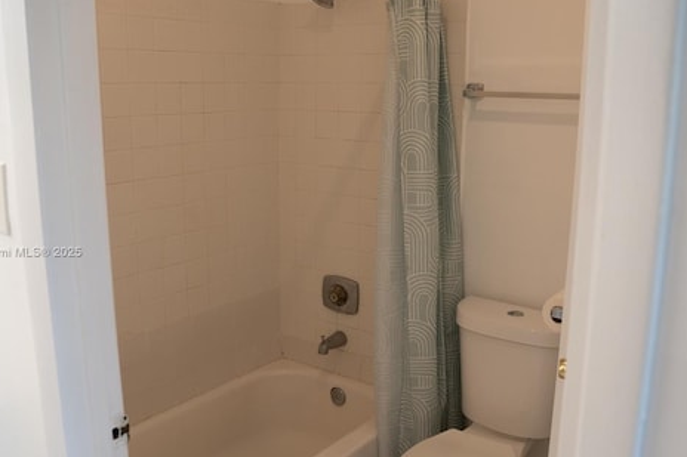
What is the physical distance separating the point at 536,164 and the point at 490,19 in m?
0.47

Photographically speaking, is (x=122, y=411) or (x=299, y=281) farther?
(x=299, y=281)

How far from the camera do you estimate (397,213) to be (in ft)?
7.24

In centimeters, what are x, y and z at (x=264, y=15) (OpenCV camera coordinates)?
(-29, -78, 260)

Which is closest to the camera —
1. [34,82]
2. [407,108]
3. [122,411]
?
[34,82]

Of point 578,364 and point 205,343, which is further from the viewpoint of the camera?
point 205,343

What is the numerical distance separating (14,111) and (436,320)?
1.49m

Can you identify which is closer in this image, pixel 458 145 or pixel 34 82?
pixel 34 82

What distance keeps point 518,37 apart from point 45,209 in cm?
151

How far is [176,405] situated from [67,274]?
149cm

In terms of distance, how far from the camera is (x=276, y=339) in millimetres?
2908

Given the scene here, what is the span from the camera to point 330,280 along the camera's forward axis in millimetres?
2718

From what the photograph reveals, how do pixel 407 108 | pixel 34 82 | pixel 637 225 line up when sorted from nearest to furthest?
pixel 637 225 < pixel 34 82 < pixel 407 108

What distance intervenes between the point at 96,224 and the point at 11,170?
154 mm

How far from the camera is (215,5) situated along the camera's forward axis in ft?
7.96

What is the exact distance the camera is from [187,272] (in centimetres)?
249

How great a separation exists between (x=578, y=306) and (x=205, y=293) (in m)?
2.04

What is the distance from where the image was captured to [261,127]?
8.74 ft

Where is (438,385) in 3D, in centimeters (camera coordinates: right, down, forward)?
(32, 53, 231)

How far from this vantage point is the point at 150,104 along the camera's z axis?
2281 millimetres

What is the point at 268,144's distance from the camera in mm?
2707

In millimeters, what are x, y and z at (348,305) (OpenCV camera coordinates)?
(20, 298, 2685)

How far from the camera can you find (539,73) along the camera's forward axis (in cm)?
208
